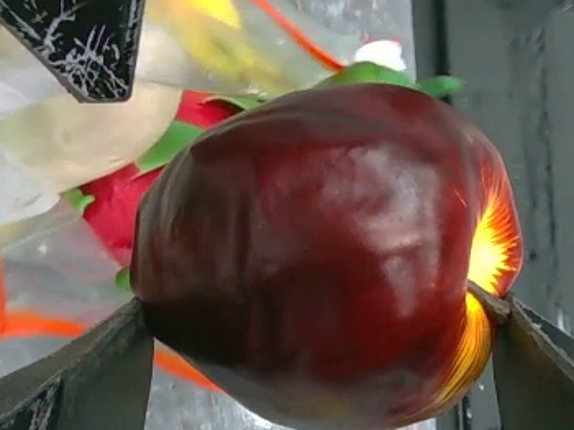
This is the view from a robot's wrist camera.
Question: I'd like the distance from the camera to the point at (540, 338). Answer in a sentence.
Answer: The depth of the point at (540, 338) is 4.5 inches.

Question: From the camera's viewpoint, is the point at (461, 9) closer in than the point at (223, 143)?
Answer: no

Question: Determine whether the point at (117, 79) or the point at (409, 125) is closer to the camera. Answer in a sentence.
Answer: Between the point at (117, 79) and the point at (409, 125), the one more in the foreground is the point at (409, 125).

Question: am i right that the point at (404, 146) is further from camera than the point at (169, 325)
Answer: no

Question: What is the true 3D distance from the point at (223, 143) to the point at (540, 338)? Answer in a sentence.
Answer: Between the point at (223, 143) and the point at (540, 338), the distance is 2.9 inches.

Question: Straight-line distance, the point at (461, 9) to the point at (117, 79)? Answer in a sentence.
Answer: The point at (461, 9) and the point at (117, 79) are 11.6 inches apart.

